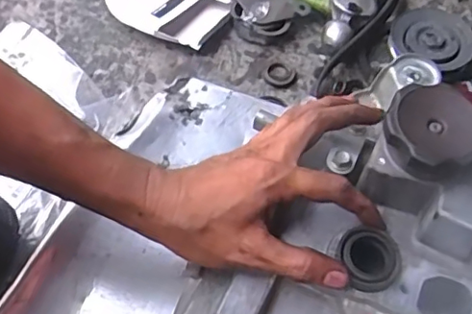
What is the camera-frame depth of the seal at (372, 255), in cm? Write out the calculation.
Edges: (367, 227), (367, 292)
Actual size across the view ≈ 4.4 cm
Size in the image = 292 - 227 = 65 px
Focal length ≈ 570 px
Depth = focal length · actual size / size in the image = 570 · 4.4 / 65 = 38.6 cm
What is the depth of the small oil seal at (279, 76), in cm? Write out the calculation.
Edges: (266, 67), (294, 83)
Actual size across the view ≈ 3.5 cm
Size in the image = √((294 - 266)² + (83 - 67)²) = 32 px
Depth = focal length · actual size / size in the image = 570 · 3.5 / 32 = 62.3 cm
